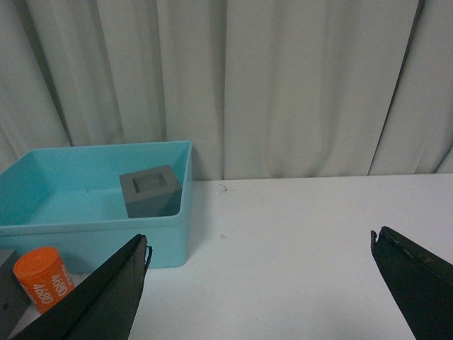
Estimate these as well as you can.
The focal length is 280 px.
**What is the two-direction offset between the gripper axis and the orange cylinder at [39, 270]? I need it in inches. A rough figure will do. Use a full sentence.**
In the gripper's own frame, pointing the fingers straight at the orange cylinder at [39, 270] calls for a shift of 9 in to the left and 7 in down.

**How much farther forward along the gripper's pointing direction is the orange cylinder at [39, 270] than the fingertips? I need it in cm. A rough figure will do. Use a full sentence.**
Along the gripper's pointing direction, the orange cylinder at [39, 270] lies ahead of the fingertips by 14 cm.

